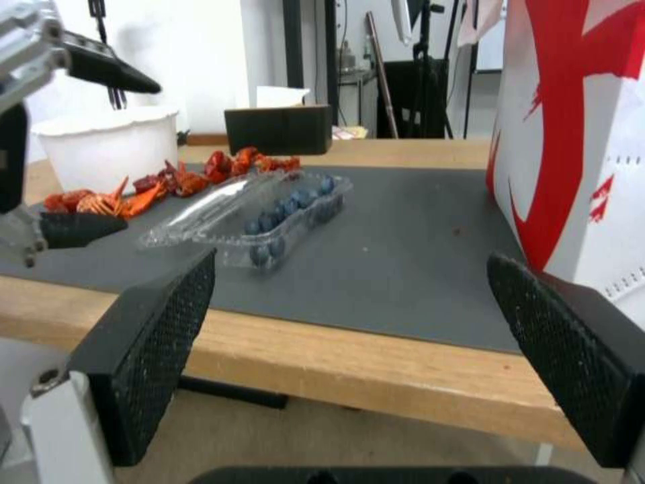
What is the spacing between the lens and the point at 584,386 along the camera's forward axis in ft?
0.248

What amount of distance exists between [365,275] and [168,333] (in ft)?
0.797

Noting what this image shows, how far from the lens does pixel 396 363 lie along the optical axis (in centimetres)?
22.6

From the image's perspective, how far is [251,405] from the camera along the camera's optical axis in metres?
1.246

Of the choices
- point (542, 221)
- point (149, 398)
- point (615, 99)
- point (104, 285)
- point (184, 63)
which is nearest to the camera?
point (149, 398)

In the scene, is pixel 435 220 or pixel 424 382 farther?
pixel 435 220

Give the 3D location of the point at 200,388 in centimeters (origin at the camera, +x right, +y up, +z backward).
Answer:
(-48.4, -43.1, -129.1)

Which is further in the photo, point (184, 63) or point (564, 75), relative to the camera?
point (184, 63)

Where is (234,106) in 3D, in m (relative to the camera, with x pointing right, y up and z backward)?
(-0.230, 0.269, -0.852)

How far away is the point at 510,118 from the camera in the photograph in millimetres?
319

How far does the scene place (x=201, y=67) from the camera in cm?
84.1

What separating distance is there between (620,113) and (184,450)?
4.204 feet

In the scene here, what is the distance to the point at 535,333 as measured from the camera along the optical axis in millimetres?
93

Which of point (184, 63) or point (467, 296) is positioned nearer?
point (467, 296)

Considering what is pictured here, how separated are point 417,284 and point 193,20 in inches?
32.25

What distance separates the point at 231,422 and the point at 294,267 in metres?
1.028

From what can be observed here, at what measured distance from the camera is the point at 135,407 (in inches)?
2.86

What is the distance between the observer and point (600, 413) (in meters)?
0.071

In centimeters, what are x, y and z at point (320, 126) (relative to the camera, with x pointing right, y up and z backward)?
(-0.6, 18.9, -70.0)

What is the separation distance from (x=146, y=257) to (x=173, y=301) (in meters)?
0.320

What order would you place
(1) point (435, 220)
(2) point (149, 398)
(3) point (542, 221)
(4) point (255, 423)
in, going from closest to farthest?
1. (2) point (149, 398)
2. (3) point (542, 221)
3. (1) point (435, 220)
4. (4) point (255, 423)

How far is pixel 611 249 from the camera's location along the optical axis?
0.205 metres

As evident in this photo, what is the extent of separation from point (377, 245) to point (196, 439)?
3.504 feet
